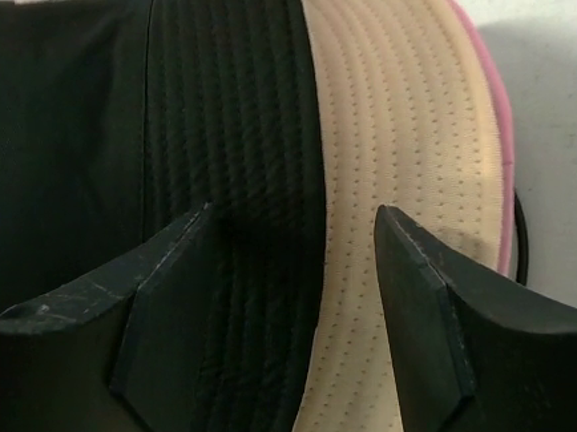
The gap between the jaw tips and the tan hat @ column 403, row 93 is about 5.2 centimeters.
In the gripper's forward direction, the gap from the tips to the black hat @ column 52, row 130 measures 3.0 centimeters.
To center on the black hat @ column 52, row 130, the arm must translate left.
